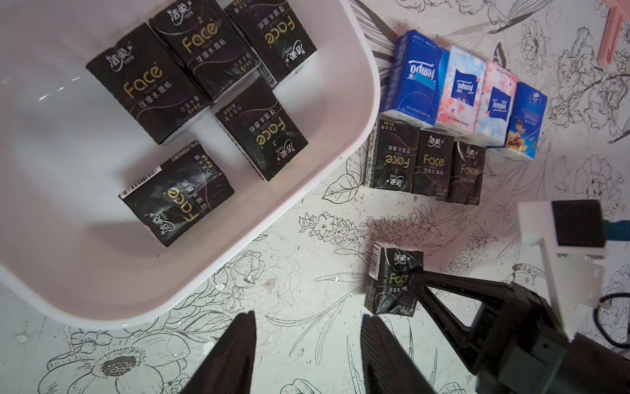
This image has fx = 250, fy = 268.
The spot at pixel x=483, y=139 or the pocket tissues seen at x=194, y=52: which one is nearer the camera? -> the pocket tissues seen at x=194, y=52
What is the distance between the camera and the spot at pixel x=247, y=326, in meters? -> 0.088 m
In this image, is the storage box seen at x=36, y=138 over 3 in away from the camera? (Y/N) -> Y
